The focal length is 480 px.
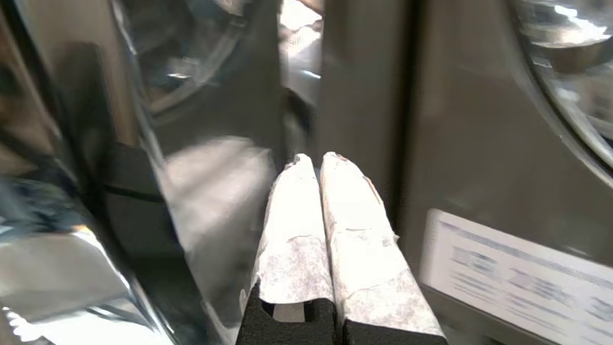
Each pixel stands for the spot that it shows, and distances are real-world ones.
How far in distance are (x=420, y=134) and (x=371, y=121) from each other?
0.077 meters

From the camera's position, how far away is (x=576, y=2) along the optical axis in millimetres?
358

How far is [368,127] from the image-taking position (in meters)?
0.552

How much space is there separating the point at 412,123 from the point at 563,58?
0.155m

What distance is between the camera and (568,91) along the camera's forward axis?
0.379m

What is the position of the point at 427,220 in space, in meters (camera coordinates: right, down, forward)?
(0.125, 0.050, 0.508)

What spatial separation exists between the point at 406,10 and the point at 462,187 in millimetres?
188

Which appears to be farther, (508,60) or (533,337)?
(533,337)

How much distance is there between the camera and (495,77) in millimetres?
417

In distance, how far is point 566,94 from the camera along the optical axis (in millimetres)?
381

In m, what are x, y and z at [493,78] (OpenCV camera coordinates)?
(0.156, -0.079, 0.419)

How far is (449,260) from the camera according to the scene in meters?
0.504

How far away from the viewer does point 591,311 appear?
42.6 centimetres

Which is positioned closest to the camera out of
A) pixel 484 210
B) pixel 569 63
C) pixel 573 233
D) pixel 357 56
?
pixel 569 63

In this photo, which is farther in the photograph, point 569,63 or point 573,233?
point 573,233

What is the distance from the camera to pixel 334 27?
521 millimetres

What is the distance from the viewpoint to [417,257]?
20.93 inches

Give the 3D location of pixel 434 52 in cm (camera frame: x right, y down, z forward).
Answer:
(11.6, -11.0, 45.3)

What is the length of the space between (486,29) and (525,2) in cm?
3.8

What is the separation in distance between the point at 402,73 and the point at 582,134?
0.649ft

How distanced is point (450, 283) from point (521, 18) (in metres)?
0.268

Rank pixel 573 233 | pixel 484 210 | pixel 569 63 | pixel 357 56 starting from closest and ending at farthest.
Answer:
pixel 569 63 → pixel 573 233 → pixel 484 210 → pixel 357 56

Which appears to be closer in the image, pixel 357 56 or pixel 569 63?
pixel 569 63
